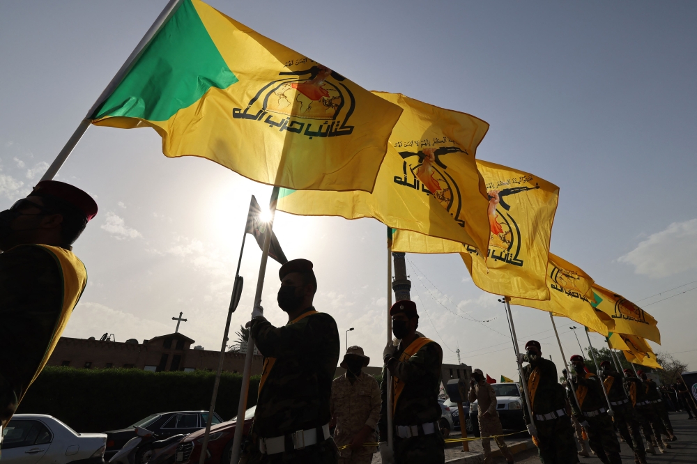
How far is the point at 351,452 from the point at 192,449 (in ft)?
13.4

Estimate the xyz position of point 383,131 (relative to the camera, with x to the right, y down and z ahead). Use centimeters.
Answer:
(34, -101, 373)

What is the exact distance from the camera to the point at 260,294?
2.88 meters

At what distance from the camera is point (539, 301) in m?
6.46

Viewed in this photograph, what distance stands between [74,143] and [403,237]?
4457 mm

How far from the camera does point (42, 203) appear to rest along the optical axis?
2031 mm

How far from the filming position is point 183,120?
3.43 meters

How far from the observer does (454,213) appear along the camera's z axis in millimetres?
4832

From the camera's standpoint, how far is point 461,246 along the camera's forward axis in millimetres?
5762

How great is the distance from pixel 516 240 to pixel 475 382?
15.3 ft

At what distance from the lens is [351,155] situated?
11.9 ft

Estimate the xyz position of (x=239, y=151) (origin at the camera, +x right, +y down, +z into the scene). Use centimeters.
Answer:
(-100, -74, 343)

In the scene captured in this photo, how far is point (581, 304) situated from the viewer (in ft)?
26.2

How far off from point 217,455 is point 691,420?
2186 cm

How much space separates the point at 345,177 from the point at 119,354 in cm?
3196

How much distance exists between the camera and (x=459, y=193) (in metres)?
5.02

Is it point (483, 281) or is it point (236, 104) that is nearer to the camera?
point (236, 104)

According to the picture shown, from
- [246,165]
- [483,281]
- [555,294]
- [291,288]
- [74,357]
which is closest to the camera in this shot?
[291,288]

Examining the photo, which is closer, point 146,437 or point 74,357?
point 146,437

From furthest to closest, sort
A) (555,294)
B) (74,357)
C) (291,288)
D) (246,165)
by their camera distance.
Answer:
(74,357)
(555,294)
(246,165)
(291,288)

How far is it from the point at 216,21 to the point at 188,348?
108ft

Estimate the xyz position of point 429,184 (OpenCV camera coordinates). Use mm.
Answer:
(1042, -618, 4836)

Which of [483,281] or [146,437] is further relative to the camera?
[146,437]
